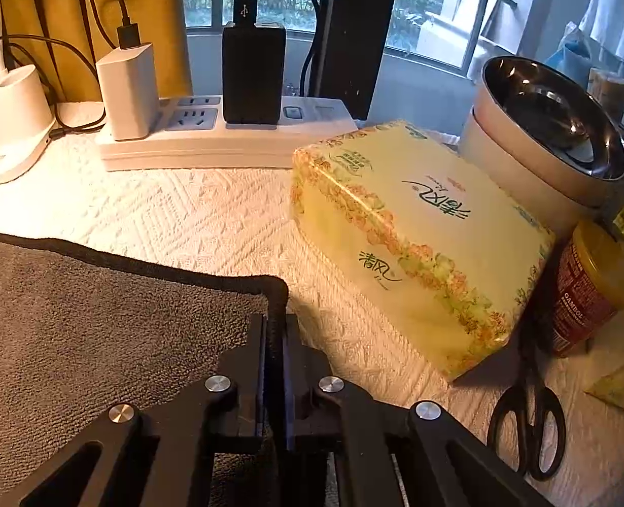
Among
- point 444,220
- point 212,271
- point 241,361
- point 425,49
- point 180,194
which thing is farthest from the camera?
point 425,49

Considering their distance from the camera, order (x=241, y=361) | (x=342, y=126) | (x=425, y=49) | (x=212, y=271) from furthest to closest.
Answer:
(x=425, y=49) > (x=342, y=126) > (x=212, y=271) > (x=241, y=361)

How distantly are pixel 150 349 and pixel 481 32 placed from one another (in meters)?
2.264

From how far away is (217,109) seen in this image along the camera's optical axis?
0.204 m

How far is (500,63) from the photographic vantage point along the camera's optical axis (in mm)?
161

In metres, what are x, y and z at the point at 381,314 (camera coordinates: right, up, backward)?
(0.034, -0.030, -0.148)

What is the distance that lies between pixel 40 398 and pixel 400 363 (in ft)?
0.520

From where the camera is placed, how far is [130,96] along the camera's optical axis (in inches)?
5.89

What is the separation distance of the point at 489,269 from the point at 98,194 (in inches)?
8.79

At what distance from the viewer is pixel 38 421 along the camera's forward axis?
2.95 inches

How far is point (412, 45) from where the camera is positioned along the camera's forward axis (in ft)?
5.600

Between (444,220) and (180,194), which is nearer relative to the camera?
(444,220)

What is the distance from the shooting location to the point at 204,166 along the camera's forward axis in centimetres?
19.7

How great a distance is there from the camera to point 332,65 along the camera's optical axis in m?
0.309

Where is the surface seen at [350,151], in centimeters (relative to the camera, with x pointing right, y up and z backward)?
(1.9, 4.8, -14.2)

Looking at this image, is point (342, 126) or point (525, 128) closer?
point (525, 128)

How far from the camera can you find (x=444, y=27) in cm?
153.4

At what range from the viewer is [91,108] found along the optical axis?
0.224m

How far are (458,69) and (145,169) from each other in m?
2.107

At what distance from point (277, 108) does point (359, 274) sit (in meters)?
0.123

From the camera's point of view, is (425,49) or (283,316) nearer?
(283,316)

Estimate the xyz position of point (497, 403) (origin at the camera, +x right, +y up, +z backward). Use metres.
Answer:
(0.095, -0.074, -0.122)

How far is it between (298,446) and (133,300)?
3.93 inches
